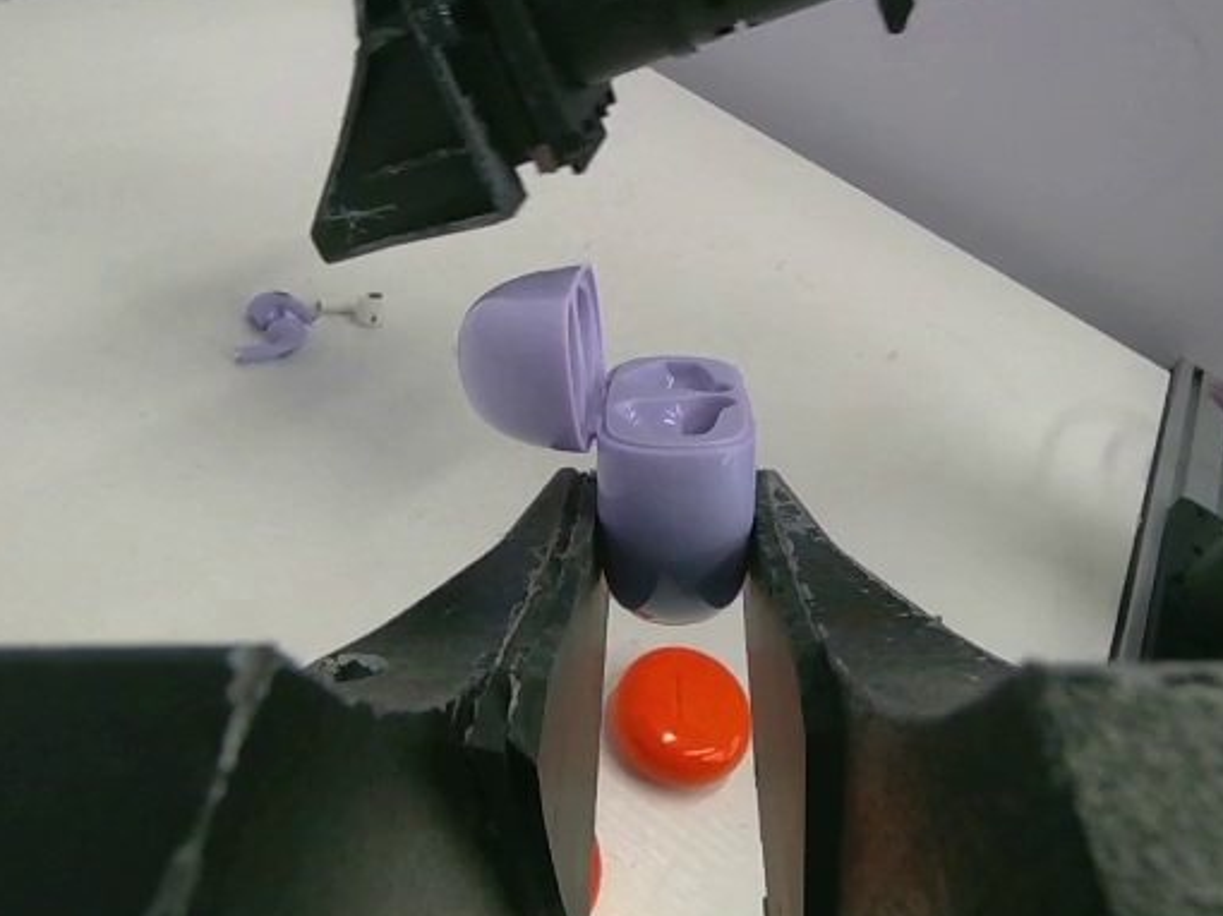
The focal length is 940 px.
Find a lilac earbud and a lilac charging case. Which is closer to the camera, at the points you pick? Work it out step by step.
Lilac earbud: at (279, 315), depth ≈ 40.9 cm
Lilac charging case: at (667, 423), depth ≈ 11.8 cm
Comparison: 11.8 < 40.9
Closer to the camera: lilac charging case
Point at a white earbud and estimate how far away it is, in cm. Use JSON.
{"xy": [365, 310], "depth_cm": 43.1}
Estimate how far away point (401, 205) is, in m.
0.298
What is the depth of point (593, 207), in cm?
59.1
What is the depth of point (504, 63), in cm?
27.0
